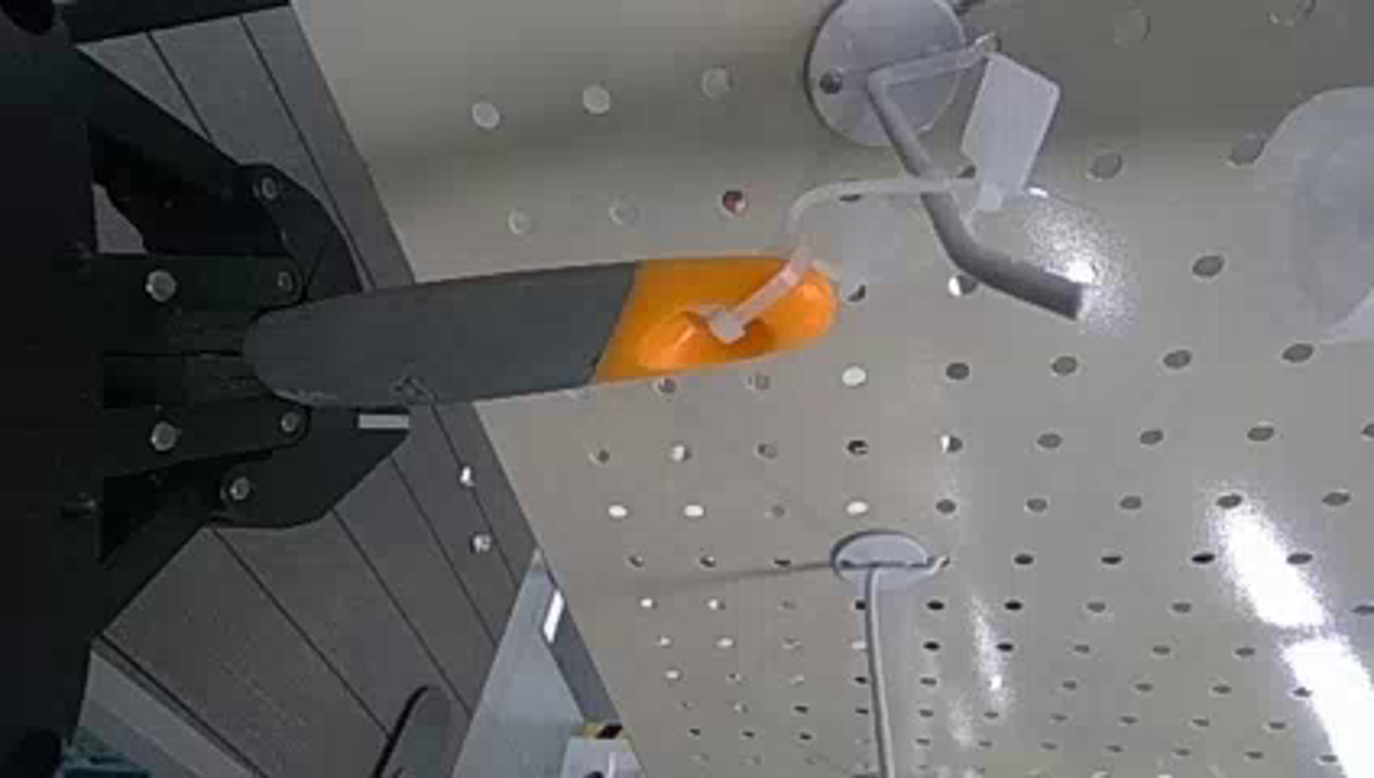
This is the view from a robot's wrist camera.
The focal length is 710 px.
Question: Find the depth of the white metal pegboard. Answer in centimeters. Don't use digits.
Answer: twenty-three centimetres

